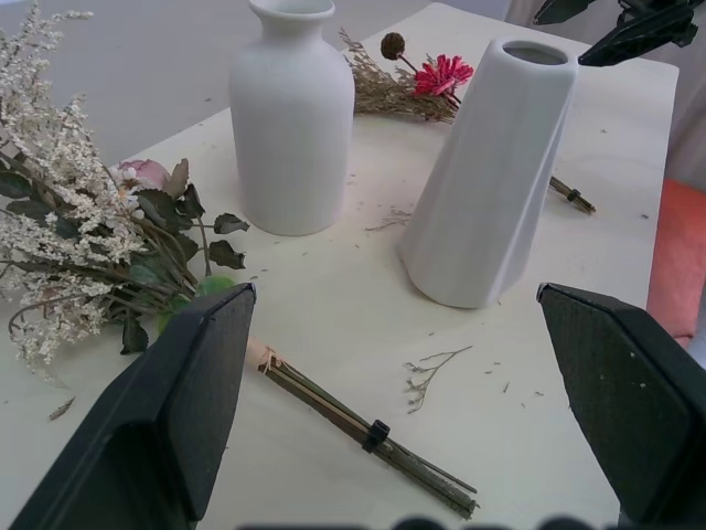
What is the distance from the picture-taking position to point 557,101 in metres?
0.193

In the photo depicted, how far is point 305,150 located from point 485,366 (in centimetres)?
16.3

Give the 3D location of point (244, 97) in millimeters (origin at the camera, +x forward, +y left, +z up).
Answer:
(239, 61, 96)

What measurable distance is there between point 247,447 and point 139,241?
0.363ft

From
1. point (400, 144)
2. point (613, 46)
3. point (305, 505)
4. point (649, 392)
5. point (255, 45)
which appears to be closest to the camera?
point (649, 392)

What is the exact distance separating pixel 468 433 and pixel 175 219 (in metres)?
0.186

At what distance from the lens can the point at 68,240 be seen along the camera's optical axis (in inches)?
7.67

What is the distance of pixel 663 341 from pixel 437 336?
18.9 cm

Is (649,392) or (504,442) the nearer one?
(649,392)

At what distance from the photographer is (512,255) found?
251 millimetres

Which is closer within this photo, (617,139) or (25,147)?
(25,147)

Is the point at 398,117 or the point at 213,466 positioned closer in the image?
the point at 213,466

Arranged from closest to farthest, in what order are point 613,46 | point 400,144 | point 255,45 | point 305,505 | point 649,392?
point 649,392 → point 305,505 → point 255,45 → point 613,46 → point 400,144

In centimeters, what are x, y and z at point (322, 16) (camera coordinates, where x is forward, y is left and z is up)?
(22.5, 1.7, 13.4)

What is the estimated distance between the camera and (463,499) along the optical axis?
18.9 centimetres

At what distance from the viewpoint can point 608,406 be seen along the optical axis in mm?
77

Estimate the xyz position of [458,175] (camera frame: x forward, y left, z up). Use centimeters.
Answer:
(22.2, -5.3, 4.9)

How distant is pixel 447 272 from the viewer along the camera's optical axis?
25.3cm

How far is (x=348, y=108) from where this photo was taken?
0.852ft

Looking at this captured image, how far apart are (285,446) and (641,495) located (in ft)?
0.540

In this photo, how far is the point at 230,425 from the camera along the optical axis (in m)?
0.084

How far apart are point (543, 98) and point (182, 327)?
185 millimetres

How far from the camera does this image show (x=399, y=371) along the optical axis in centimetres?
23.8
